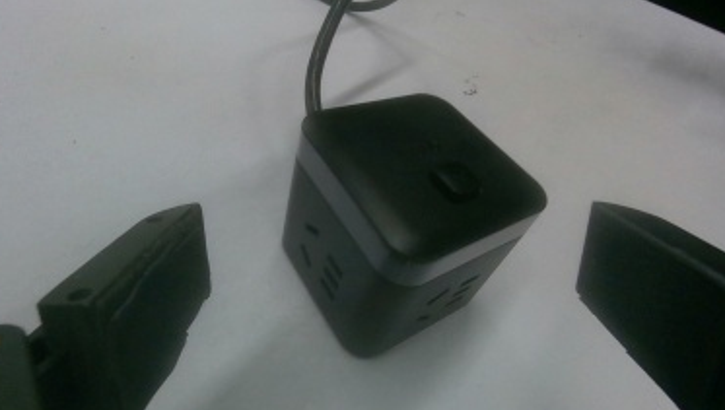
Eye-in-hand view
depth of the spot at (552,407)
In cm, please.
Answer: 14.9 cm.
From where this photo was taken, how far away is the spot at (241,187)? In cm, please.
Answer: 18.0 cm.
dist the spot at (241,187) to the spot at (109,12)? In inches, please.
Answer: 6.3 in.
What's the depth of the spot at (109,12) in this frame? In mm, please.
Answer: 244 mm.
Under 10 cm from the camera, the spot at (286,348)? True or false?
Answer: False.
